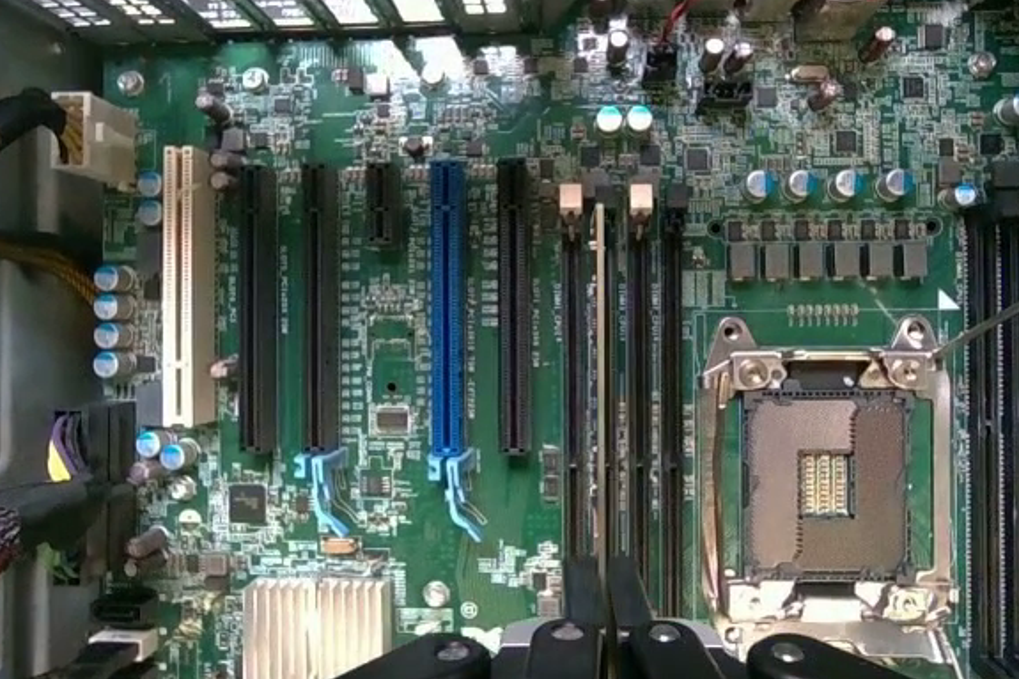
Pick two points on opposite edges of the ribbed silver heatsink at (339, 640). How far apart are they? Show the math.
Real size ≈ 4.7 cm
Edge pixels: (242, 643), (393, 639)
Size in pixels = √((393 - 242)² + (643 - 639)²) = 151 px
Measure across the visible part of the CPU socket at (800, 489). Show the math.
Real size ≈ 7.8 cm
Edge pixels: (697, 490), (950, 488)
Size in pixels = √((950 - 697)² + (490 - 488)²) = 253 px
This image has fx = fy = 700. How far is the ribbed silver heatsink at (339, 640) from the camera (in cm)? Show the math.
Depth = focal length × real size / size in pixels = 700 × 4.7 / 151 = 21.8 cm
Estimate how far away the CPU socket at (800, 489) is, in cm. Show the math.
Depth = focal length × real size / size in pixels = 700 × 7.8 / 253 = 21.6 cm
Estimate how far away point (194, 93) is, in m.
0.23
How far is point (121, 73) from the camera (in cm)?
22.8
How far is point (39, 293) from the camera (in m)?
0.21
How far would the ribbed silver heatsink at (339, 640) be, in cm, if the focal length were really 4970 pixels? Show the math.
Depth = focal length × real size / size in pixels = 4970 × 4.7 / 151 = 154.7 cm
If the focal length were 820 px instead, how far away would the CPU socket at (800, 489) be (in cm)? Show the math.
Depth = focal length × real size / size in pixels = 820 × 7.8 / 253 = 25.3 cm
